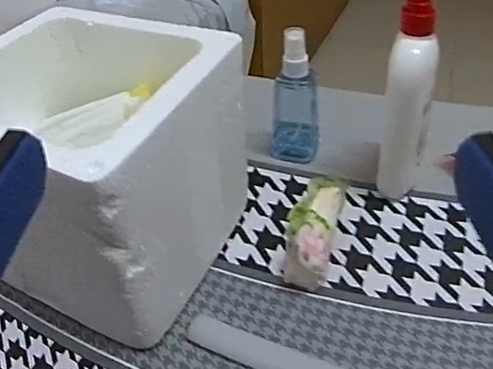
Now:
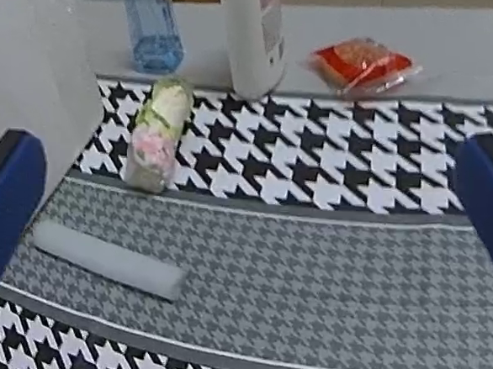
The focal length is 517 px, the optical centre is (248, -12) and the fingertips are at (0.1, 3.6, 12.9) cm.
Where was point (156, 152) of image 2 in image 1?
[318, 254]
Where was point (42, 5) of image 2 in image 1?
[222, 104]
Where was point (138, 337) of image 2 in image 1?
out of view
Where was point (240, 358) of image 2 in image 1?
out of view
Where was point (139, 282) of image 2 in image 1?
out of view
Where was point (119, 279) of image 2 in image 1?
out of view
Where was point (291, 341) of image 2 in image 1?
out of view
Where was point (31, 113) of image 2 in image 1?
[199, 213]
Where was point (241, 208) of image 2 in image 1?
[394, 308]
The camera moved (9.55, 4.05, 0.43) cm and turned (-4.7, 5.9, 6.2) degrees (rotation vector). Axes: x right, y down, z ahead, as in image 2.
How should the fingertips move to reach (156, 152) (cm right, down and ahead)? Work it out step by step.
Match in image 1: (318, 254)
Lens distortion: too large to triangulate
Depth by eye ≈ 33.6 cm
Right of the camera ≈ -6.2 cm
Down from the camera ≈ 11.2 cm
Offset = (right, down, depth) - fingertips = (-6.2, 11.2, 33.6) - (0.1, 3.6, 12.9) = (-6.3, 7.6, 20.7) cm
Between the fingers? no
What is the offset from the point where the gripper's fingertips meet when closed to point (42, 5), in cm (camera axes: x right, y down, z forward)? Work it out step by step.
Match in image 1: (222, 104)
Lens distortion: too large to triangulate
Depth by eye ≈ 33.2 cm
Right of the camera ≈ -14.0 cm
Down from the camera ≈ 1.1 cm
Offset = (right, down, depth) - fingertips = (-14.0, 1.1, 33.2) - (0.1, 3.6, 12.9) = (-14.1, -2.5, 20.3) cm
Between the fingers? no
